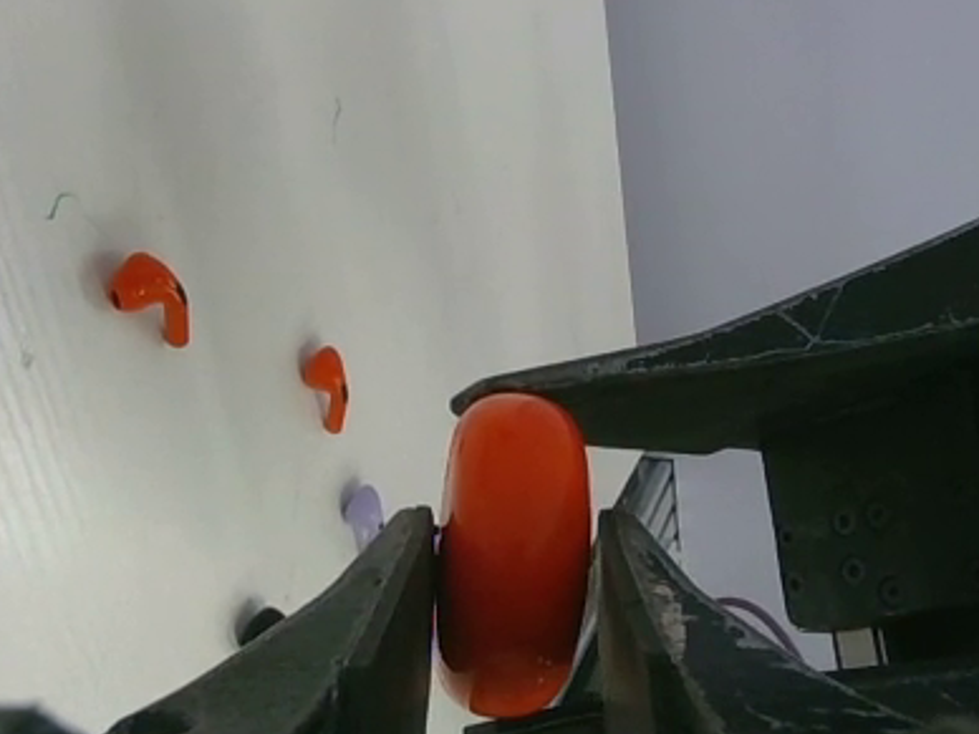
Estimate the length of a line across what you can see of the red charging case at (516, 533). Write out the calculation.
Actual span ≈ 4.6 cm
Edge pixels: (505, 718), (526, 394)
Span in the image = √((526 - 505)² + (718 - 394)²) = 325 px
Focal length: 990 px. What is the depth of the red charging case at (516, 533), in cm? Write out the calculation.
Depth = focal length · actual span / span in the image = 990 · 4.6 / 325 = 14.0 cm
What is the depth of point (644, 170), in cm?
76.4
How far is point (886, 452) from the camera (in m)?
0.185
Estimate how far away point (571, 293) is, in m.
0.610
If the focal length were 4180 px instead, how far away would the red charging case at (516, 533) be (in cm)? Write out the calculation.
Depth = focal length · actual span / span in the image = 4180 · 4.6 / 325 = 59.2 cm
